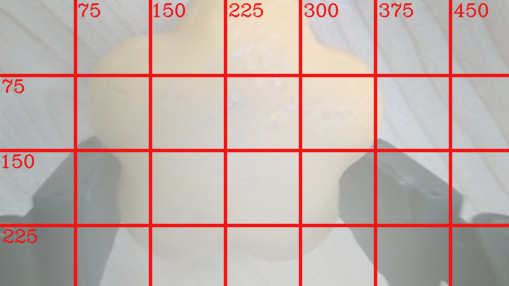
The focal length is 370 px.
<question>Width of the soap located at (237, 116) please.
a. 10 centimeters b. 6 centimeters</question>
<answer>b</answer>
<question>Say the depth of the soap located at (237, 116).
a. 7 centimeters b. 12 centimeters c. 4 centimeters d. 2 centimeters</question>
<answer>a</answer>
